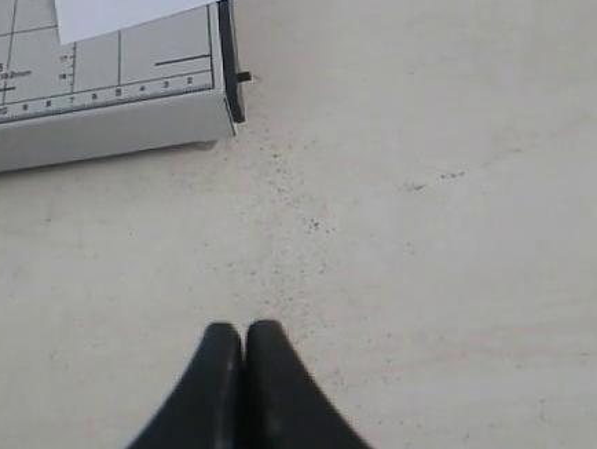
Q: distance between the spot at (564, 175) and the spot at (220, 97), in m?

0.141 m

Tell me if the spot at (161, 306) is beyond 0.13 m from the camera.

Yep

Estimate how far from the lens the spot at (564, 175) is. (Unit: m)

0.280 m

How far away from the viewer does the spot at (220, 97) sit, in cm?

27.2 cm

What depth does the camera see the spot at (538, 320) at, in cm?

25.5 cm

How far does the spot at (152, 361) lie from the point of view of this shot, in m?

0.262 m

